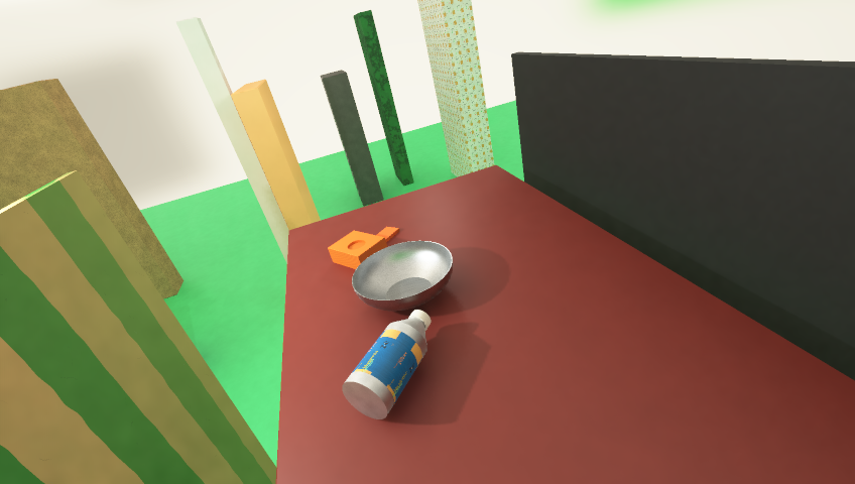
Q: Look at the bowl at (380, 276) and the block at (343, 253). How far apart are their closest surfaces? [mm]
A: 49 mm.
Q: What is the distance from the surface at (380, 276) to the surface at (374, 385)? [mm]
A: 287 mm.
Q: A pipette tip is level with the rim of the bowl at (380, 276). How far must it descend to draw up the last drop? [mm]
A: 49 mm.
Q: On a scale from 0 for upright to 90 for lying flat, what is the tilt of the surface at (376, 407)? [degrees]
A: 0 deg.
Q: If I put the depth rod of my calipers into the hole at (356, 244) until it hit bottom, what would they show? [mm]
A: 6 mm.
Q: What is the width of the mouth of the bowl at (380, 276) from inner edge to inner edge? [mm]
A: 166 mm.
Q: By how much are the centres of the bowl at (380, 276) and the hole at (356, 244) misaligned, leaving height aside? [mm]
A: 176 mm.
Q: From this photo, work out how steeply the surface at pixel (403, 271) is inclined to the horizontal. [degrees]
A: 29 deg.
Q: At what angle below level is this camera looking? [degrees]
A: 29 deg.
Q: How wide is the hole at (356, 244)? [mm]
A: 37 mm.
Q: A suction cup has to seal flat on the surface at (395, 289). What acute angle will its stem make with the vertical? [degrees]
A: 1 deg.
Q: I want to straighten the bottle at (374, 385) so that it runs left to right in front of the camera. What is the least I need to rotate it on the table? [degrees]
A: 63 deg.
